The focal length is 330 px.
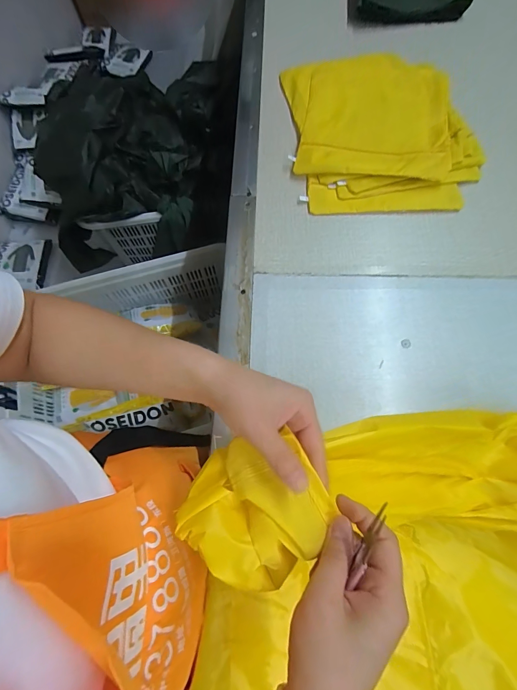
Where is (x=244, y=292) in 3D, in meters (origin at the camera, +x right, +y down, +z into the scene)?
(-0.023, -0.086, 0.539)

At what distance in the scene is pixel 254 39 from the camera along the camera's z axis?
0.78 m

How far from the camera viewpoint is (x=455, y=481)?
0.37 m

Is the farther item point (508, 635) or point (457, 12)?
point (457, 12)

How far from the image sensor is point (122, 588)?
0.22 m

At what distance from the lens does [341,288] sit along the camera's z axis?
53.4 centimetres

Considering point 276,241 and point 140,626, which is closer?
point 140,626

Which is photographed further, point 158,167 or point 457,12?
point 158,167

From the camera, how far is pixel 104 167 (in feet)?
3.58

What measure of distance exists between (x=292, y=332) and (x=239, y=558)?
13.22 inches

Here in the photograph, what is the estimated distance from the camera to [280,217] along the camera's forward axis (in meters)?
0.59

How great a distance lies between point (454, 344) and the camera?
491 millimetres

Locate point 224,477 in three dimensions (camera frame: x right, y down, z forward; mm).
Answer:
(-27, 106, 264)

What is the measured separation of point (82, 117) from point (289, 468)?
4.421ft

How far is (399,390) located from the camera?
1.539ft

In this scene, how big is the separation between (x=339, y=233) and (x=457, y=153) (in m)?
0.28

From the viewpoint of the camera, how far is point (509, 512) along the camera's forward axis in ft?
1.17

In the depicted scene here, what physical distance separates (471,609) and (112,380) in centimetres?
45.8

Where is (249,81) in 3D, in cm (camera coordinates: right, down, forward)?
(-2.1, -58.8, 73.1)

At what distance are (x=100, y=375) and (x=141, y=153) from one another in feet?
3.65

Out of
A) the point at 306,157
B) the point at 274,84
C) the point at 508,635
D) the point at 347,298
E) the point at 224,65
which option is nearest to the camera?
the point at 508,635

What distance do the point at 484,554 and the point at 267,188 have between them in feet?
2.09

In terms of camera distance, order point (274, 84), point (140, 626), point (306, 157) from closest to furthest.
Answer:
1. point (140, 626)
2. point (306, 157)
3. point (274, 84)
